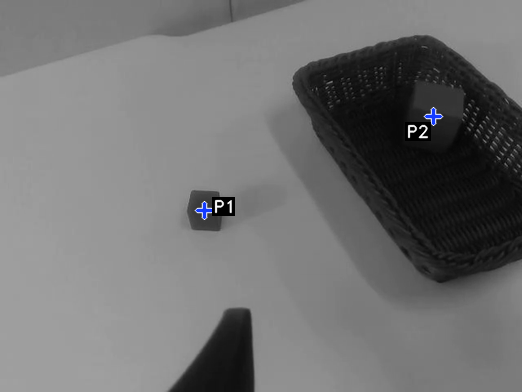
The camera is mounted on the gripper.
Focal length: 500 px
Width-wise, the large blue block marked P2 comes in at 5.5 cm.
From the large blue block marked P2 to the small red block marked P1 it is 24.6 cm.
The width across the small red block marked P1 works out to 3.3 cm.
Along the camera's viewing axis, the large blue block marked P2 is 50.5 cm out.
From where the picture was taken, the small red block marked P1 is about 47.8 cm away.
